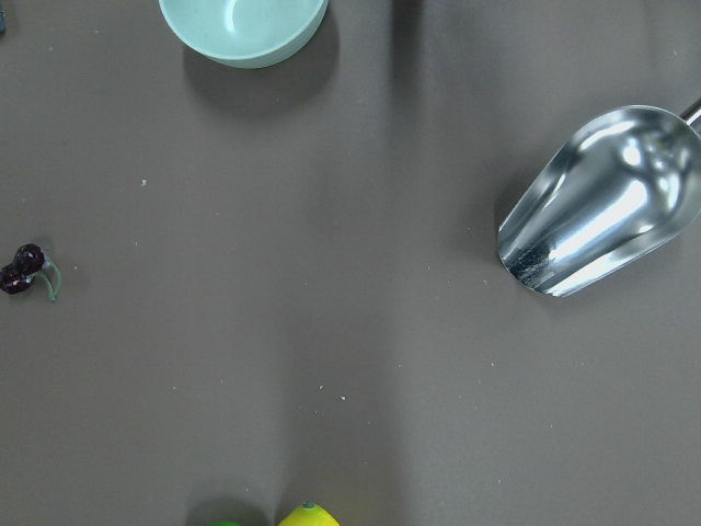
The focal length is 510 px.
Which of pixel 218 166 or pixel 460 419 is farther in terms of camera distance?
pixel 218 166

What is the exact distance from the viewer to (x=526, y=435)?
375 mm

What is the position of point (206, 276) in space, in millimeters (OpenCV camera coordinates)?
(-120, 13, 418)

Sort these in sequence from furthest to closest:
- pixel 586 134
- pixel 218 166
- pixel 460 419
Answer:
pixel 218 166 > pixel 460 419 > pixel 586 134

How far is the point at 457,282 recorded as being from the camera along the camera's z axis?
0.390 metres

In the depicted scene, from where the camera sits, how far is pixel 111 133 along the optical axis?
0.439m

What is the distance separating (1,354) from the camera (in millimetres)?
439

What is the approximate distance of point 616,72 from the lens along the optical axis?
1.262 ft

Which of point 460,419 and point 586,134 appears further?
point 460,419

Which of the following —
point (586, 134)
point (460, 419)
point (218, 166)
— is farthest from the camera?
point (218, 166)

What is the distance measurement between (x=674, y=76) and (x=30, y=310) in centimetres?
55.5

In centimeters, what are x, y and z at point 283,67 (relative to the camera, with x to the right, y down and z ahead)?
(-5.7, -16.2, 42.2)

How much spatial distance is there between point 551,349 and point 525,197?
0.374 ft

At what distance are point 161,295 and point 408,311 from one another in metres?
0.205

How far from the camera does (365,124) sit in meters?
0.409

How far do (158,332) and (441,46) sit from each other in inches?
12.92

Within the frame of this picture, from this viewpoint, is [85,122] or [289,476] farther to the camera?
[85,122]

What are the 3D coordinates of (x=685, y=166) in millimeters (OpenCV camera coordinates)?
(223, -64, 338)

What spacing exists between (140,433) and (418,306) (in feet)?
0.823

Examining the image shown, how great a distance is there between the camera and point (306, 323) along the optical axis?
0.404m

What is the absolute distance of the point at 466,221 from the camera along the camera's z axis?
1.287ft

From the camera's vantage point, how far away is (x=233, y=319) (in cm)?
41.2

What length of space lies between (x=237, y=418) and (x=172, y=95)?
27.6cm
